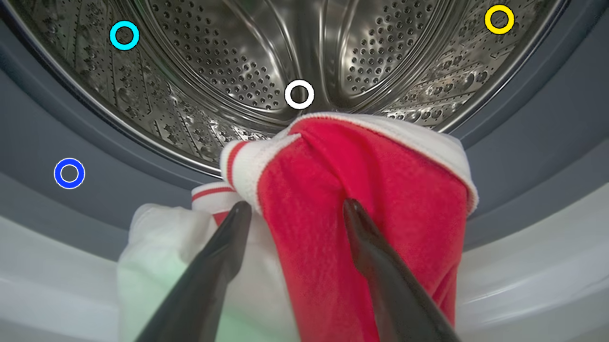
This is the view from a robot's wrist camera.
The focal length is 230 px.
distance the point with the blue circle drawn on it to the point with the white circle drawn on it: 37 centimetres
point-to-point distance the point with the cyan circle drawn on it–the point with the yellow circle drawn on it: 49 centimetres
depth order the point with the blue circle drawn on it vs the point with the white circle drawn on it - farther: The point with the white circle drawn on it
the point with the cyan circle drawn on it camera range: 31 centimetres
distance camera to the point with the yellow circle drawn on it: 27 centimetres
